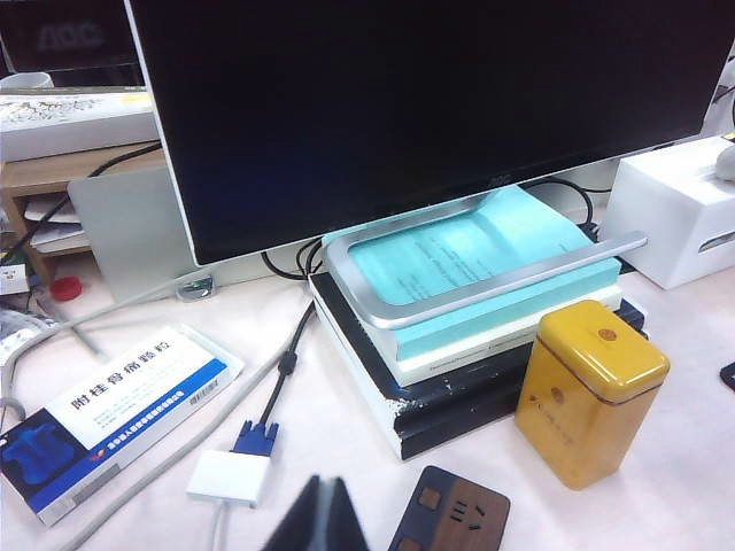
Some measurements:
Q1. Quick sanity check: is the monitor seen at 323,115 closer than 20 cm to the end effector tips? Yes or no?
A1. no

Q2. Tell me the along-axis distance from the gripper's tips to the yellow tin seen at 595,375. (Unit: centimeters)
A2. About 22.1 cm, forward only.

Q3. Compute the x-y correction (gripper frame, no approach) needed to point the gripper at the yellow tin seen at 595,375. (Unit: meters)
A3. Shift 0.158 m to the right and 0.157 m down.

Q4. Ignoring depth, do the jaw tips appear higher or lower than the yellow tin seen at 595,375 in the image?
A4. In the image, the jaw tips appear lower than the yellow tin seen at 595,375.

